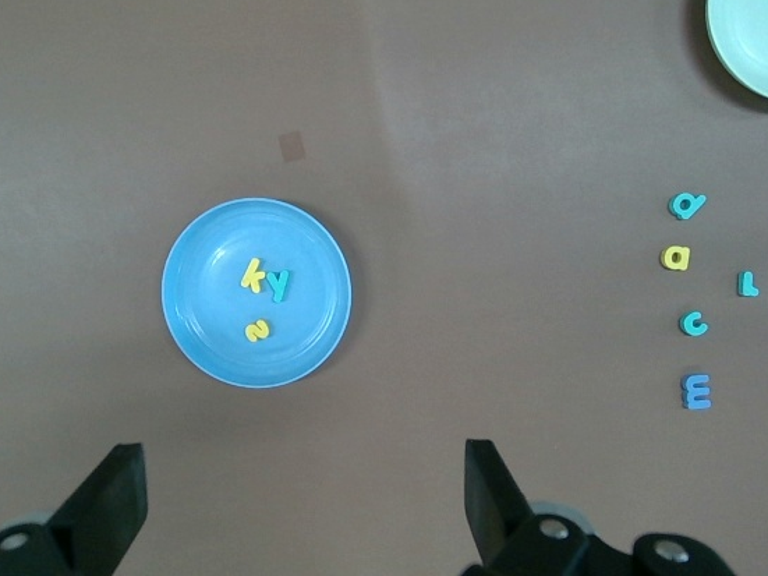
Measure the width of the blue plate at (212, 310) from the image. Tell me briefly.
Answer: About 196mm.
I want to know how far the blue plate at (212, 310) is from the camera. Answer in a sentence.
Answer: The camera is 579mm from the blue plate at (212, 310).
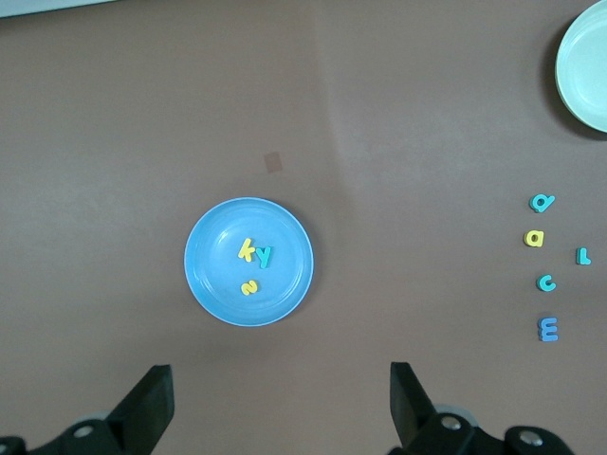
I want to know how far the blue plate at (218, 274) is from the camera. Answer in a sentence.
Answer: The camera is 578mm from the blue plate at (218, 274).
